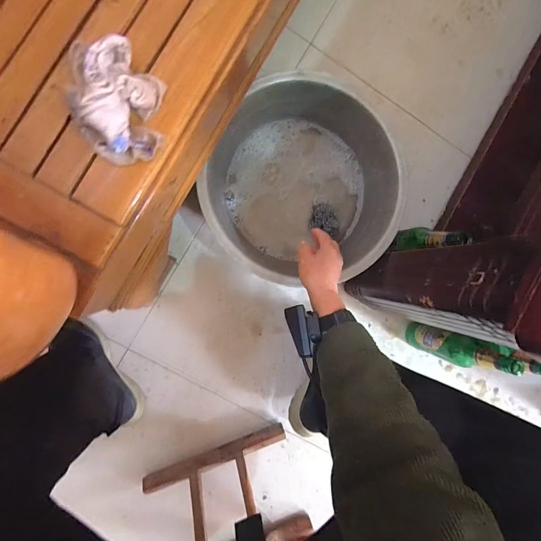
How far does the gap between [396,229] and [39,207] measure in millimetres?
584

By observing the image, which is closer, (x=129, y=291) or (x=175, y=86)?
(x=175, y=86)

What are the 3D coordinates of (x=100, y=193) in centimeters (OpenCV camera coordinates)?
(-18.7, -8.4, 34.1)

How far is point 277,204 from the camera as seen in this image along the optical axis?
2.285 feet

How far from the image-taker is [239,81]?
0.456 metres

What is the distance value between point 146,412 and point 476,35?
1.225 m

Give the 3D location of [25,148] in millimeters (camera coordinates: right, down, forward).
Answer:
(-259, -129, 328)

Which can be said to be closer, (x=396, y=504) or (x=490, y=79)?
(x=396, y=504)

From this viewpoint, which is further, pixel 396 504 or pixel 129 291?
pixel 129 291

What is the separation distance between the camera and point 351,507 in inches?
11.76

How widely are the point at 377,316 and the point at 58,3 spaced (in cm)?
77.0

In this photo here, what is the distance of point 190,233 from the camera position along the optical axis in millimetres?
699

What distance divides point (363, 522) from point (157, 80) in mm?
491

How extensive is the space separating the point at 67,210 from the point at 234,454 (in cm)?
59.4

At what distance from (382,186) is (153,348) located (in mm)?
617

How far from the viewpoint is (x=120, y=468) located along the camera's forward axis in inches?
27.05

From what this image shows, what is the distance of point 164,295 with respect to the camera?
0.699 meters

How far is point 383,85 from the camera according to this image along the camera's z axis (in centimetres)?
81.7

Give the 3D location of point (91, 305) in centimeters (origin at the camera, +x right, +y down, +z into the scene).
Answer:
(-21.5, 4.2, 37.2)

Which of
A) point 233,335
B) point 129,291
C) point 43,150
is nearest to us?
point 43,150

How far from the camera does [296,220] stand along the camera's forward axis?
70.7 centimetres

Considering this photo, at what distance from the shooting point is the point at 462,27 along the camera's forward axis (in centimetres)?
79.2

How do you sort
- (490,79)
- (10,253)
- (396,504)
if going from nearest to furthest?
(10,253)
(396,504)
(490,79)
